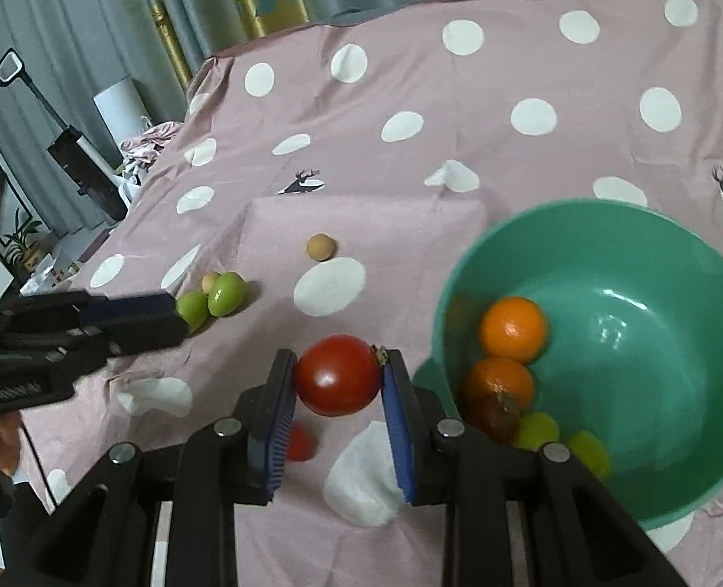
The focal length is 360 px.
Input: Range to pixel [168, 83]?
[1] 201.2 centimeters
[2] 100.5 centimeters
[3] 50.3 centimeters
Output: 2
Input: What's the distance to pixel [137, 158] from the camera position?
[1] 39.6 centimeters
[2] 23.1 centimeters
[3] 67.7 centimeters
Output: 3
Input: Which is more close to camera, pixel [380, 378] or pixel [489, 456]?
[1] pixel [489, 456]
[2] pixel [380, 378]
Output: 1
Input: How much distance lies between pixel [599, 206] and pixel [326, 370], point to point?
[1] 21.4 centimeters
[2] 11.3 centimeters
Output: 1
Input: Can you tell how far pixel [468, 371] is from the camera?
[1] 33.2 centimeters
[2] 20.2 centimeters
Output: 2
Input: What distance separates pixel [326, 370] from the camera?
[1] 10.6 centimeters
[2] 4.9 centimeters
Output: 1
